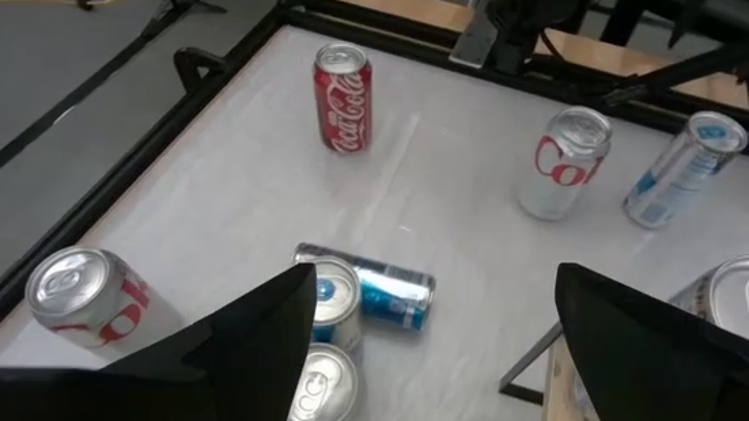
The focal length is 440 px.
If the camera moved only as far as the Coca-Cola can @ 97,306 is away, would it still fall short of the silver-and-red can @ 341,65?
yes
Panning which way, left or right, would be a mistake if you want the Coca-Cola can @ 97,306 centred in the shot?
right
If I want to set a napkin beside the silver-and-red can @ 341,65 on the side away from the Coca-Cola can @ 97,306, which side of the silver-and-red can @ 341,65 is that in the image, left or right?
right
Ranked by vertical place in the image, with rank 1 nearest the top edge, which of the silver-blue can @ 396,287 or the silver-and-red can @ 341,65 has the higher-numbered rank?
the silver-blue can
